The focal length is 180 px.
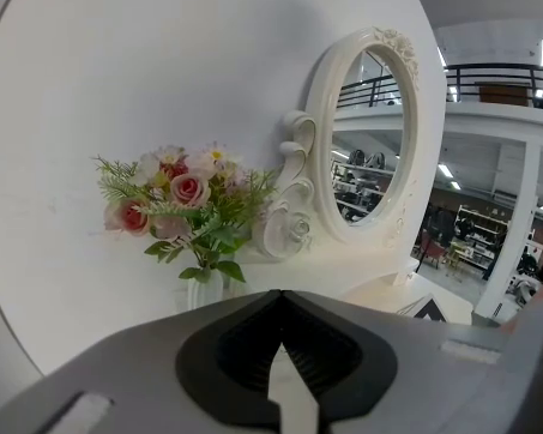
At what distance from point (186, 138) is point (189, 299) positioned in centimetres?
27.6

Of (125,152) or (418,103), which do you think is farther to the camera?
(418,103)

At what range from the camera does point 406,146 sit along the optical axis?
57.5 centimetres

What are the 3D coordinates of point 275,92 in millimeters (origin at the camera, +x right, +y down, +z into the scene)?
(6, -244, 311)

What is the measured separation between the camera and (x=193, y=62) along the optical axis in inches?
9.03

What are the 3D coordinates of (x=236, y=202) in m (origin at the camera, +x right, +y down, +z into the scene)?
(-0.044, -0.019, 0.227)

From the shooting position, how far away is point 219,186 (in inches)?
7.94

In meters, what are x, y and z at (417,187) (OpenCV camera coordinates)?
(0.631, -0.122, 0.645)

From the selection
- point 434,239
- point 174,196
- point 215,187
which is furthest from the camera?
point 434,239

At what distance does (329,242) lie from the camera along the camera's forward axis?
0.479 meters

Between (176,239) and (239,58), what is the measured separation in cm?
32.1

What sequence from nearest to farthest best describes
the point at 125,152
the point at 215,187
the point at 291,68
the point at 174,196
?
the point at 174,196 < the point at 215,187 < the point at 125,152 < the point at 291,68

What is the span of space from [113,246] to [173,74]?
0.990 feet

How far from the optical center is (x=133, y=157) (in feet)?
0.784

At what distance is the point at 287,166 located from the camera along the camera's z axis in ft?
1.178

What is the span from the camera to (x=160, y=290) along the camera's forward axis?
31.5 cm

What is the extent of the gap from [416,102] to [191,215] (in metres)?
0.792

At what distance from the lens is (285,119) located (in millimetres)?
333

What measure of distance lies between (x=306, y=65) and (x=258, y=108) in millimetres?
162

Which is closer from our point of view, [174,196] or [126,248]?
[174,196]

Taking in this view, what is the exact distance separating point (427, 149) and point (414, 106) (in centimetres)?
21.8

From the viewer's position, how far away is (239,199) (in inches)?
9.04

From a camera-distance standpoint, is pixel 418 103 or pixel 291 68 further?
pixel 418 103
